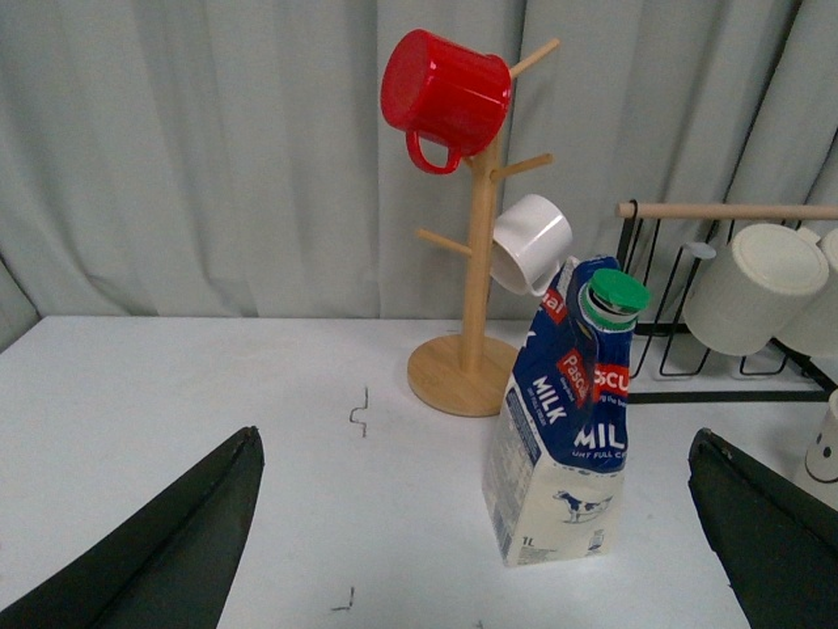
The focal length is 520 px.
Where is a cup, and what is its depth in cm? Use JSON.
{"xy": [533, 235], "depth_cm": 46.4}
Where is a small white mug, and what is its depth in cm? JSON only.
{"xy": [764, 278], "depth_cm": 41.3}
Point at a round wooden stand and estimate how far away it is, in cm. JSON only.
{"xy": [455, 392], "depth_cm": 50.3}
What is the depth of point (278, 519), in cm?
39.4
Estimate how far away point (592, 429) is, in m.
0.284
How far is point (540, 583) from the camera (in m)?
0.351
